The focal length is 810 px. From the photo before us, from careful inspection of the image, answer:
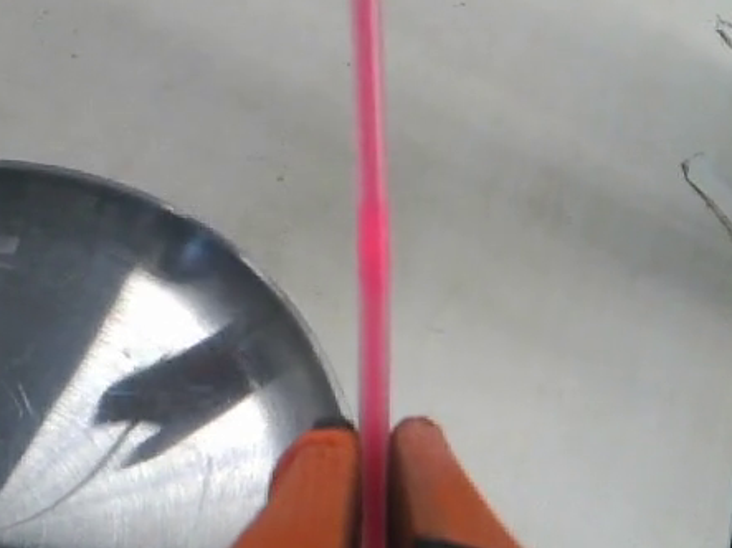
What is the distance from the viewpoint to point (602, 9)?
425mm

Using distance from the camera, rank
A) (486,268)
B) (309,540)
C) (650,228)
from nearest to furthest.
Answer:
(309,540) → (486,268) → (650,228)

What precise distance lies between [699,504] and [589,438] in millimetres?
53

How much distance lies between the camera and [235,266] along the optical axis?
309 millimetres

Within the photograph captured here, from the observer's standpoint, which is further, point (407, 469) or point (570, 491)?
point (570, 491)

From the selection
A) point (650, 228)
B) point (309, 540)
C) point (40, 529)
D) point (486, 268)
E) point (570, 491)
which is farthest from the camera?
point (650, 228)

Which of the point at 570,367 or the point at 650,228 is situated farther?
the point at 650,228

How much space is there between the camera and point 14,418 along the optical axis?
281mm

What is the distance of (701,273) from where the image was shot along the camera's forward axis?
0.381 m

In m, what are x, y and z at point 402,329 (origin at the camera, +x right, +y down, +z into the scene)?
(0.015, 0.023, 0.331)

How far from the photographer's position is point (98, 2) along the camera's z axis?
1.138ft

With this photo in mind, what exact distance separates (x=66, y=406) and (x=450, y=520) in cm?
22.9

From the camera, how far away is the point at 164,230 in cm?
30.8

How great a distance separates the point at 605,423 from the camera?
0.341 metres

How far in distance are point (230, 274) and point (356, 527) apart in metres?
0.226

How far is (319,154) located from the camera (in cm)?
35.0

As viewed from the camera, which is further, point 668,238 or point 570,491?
point 668,238

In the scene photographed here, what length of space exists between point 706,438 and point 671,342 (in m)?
0.043

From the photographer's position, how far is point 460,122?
0.375 meters

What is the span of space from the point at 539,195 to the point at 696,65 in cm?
13.2

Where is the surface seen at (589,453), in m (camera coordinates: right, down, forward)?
(0.091, 0.073, 0.335)

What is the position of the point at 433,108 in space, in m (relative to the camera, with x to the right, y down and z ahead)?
(0.031, -0.077, 0.374)

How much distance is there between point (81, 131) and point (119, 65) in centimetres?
3.5
